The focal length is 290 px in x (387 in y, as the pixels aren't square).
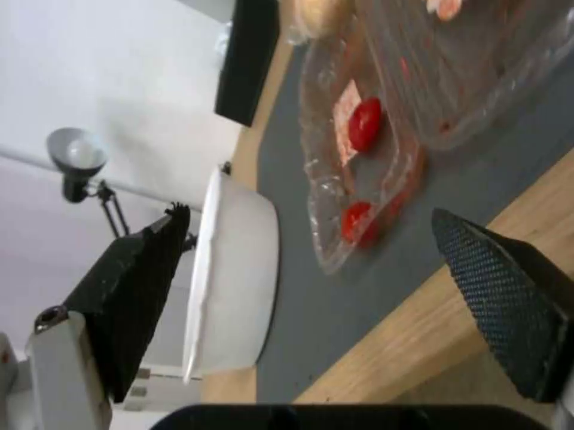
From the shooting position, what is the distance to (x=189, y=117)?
861 millimetres

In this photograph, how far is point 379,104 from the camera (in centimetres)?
22.6

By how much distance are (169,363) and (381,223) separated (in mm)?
1039

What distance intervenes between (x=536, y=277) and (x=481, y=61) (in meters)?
0.120

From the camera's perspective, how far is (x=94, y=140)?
0.784 m

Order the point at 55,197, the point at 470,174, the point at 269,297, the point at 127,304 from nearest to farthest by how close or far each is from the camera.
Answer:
the point at 127,304 < the point at 470,174 < the point at 269,297 < the point at 55,197

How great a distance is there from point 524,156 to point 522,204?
0.017m

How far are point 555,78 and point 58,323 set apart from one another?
0.621 ft

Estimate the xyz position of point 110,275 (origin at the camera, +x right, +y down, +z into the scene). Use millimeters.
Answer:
(-49, 13, 79)

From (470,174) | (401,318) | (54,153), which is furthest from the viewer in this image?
(54,153)

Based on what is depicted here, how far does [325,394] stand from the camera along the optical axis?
0.250m

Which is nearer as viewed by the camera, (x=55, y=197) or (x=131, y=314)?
(x=131, y=314)

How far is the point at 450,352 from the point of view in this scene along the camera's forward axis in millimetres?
154

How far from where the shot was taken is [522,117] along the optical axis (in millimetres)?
136

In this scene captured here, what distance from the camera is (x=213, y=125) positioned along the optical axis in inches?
34.66

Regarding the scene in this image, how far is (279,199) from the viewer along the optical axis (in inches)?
16.94

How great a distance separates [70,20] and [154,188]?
16.88 inches

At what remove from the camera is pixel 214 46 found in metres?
0.746

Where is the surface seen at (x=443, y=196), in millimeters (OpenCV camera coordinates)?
(89, -7, 168)

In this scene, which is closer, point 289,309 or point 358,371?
point 358,371

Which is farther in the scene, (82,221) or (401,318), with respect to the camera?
(82,221)

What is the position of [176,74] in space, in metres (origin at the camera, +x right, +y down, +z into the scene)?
(-0.304, -0.279, 0.780)

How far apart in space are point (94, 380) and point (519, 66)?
0.191 meters
